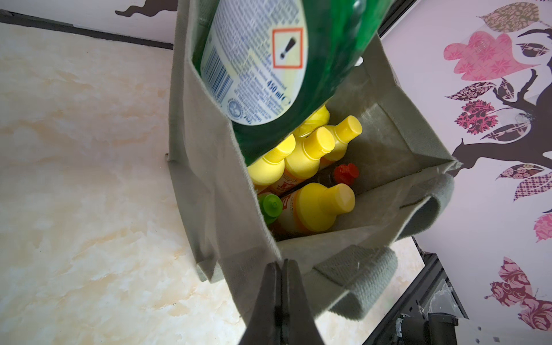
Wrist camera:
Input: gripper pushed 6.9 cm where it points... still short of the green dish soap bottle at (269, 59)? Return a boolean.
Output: false
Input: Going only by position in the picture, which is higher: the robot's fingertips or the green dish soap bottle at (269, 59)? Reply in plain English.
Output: In the picture, the green dish soap bottle at (269, 59) appears higher than the robot's fingertips.
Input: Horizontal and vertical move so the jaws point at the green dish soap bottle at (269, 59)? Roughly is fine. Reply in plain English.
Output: 0 cm to the left and 9 cm up in the end effector's frame.
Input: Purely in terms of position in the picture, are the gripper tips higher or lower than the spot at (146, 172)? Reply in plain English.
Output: The gripper tips are lower in the picture.
